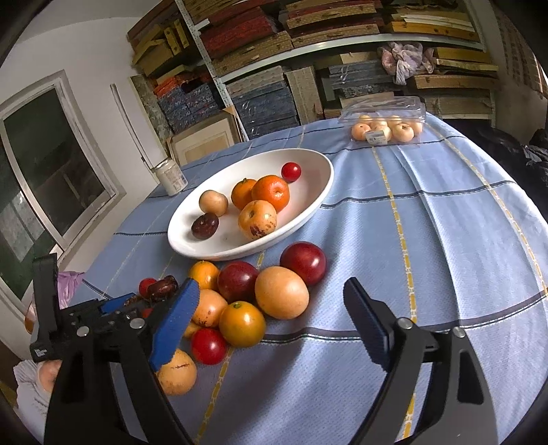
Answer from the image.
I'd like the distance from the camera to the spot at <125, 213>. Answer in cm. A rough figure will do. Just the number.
121
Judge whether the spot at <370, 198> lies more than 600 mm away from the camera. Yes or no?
No
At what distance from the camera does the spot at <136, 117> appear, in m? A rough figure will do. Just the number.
1.23
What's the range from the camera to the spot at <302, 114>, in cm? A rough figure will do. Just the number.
123
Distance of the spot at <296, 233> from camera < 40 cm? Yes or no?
Yes
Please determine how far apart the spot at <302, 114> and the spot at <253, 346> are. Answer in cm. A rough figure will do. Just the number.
137
